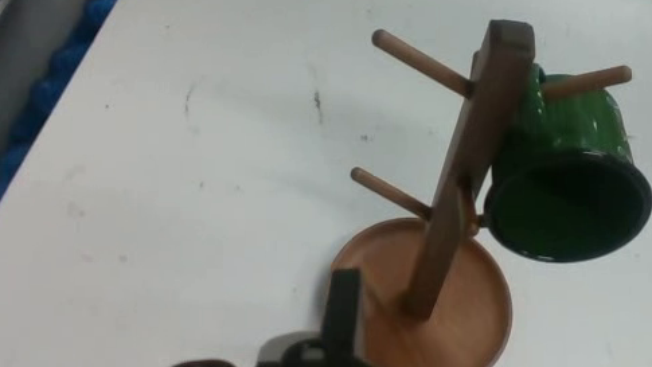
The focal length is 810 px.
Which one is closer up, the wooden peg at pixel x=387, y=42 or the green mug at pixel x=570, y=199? The wooden peg.
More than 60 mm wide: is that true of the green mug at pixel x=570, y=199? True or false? True
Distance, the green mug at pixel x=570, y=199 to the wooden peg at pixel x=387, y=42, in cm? Just about 16.3 cm.
